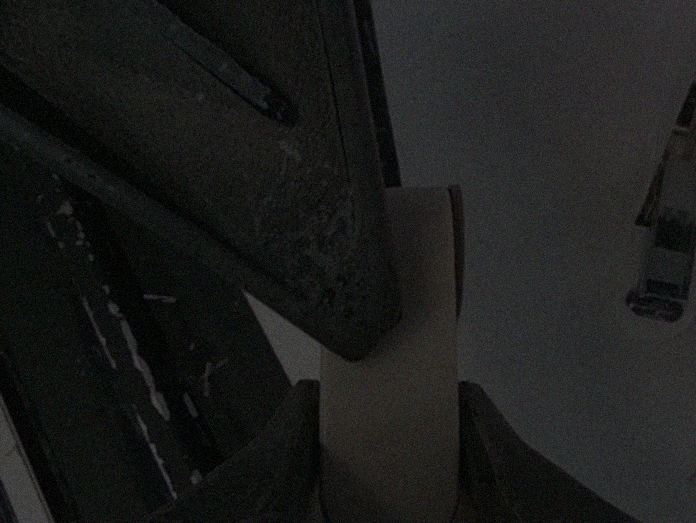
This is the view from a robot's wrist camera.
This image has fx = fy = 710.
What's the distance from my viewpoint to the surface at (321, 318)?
It's roughly 107 millimeters from the lens.
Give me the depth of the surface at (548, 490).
It's roughly 86 millimeters from the lens.
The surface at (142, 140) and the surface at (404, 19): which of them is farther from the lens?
The surface at (404, 19) is more distant.
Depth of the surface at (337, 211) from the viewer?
103 millimeters.
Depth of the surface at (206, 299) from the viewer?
The depth is 272 millimeters.
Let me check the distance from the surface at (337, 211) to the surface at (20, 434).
I get 192 millimeters.
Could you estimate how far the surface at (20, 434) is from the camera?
I'd say 246 millimeters.
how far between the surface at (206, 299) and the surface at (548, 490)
Somewhere around 202 millimeters.
